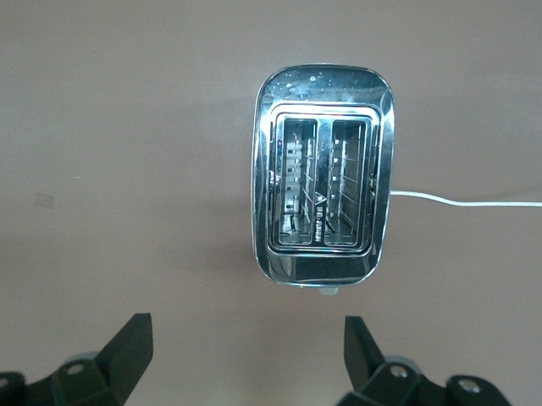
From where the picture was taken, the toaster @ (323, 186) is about 36 centimetres away.
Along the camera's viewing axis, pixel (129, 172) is 55 centimetres out.
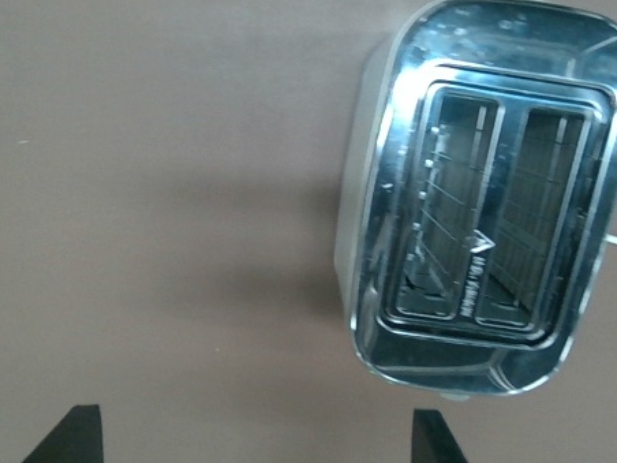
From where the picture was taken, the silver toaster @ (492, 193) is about 32 centimetres away.
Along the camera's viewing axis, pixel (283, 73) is 48 centimetres out.
